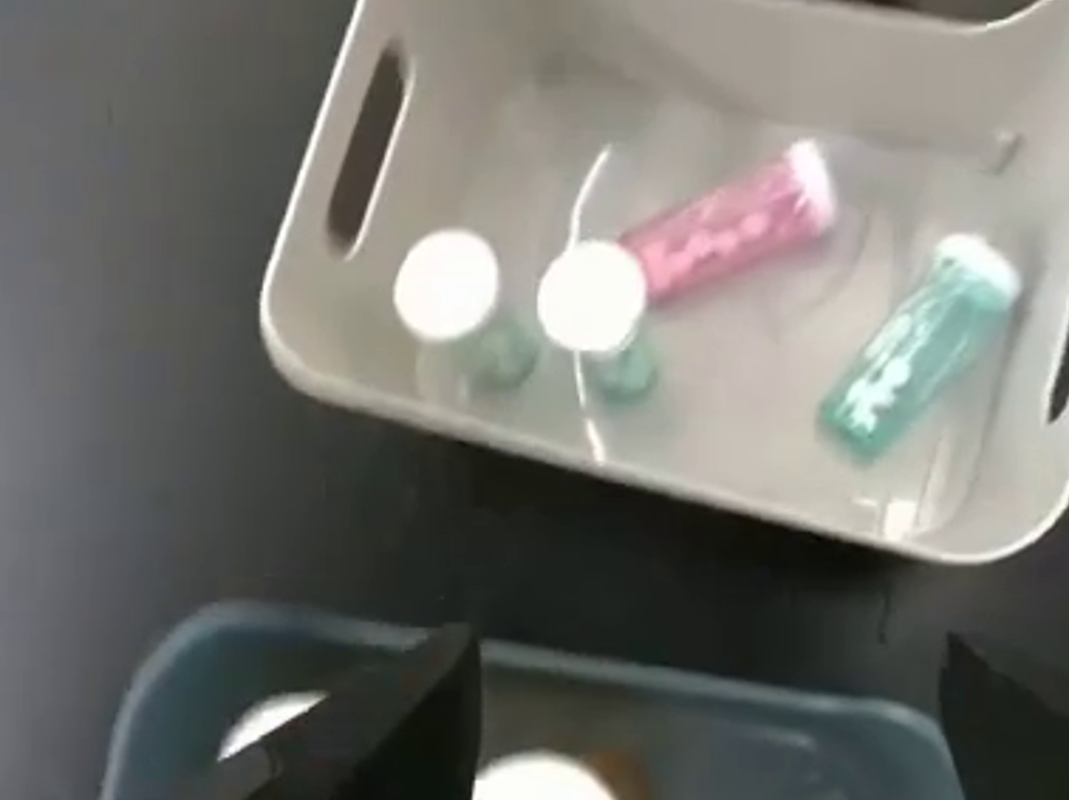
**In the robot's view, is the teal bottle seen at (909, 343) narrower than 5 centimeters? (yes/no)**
Yes.

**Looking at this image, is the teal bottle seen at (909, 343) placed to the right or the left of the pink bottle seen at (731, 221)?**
Right.

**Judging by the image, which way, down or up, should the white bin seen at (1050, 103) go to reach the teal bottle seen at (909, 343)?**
Down.

